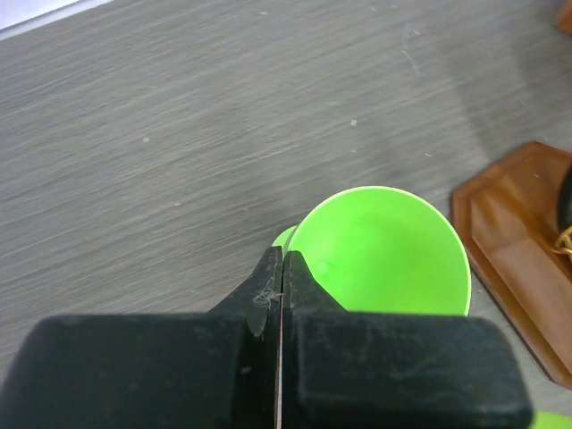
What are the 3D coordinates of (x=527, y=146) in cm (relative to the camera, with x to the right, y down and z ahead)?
(22.3, -6.5, 31.9)

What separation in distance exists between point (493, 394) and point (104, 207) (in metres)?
0.36

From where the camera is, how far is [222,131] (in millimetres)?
337

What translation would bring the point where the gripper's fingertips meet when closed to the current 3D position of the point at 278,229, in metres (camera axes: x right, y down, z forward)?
(-0.005, -0.005, 0.176)

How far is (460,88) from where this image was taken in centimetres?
33.4

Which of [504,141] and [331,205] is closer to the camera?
[331,205]

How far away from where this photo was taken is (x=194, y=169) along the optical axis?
334 millimetres

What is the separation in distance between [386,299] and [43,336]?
170 millimetres

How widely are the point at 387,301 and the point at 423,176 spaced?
7.17 inches

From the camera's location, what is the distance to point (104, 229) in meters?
0.33

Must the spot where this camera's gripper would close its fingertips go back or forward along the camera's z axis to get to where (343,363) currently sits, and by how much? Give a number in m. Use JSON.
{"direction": "back", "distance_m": 0.118}

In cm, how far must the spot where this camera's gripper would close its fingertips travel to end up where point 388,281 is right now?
6.7

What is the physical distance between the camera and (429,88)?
335 millimetres

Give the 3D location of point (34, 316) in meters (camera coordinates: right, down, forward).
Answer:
(-0.237, 0.095, 0.325)

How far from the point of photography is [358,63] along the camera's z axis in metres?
0.34

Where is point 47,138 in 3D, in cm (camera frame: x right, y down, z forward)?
(-23.7, -7.7, 34.3)

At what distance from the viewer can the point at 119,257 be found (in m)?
0.33

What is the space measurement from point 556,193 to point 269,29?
1.012 feet

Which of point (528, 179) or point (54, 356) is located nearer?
point (54, 356)

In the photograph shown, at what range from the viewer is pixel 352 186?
0.33 meters

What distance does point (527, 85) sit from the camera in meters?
0.33

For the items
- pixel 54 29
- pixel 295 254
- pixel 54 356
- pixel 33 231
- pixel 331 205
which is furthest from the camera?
pixel 54 29

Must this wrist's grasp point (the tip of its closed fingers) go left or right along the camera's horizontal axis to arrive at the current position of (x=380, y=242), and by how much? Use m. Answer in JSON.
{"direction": "right", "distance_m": 0.051}

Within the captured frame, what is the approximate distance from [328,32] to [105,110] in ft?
0.77

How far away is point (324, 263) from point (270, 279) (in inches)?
3.68

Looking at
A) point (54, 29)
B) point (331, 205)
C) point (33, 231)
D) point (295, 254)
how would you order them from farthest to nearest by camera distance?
point (54, 29) > point (33, 231) > point (331, 205) > point (295, 254)

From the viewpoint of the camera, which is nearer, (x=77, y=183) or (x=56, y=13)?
(x=77, y=183)
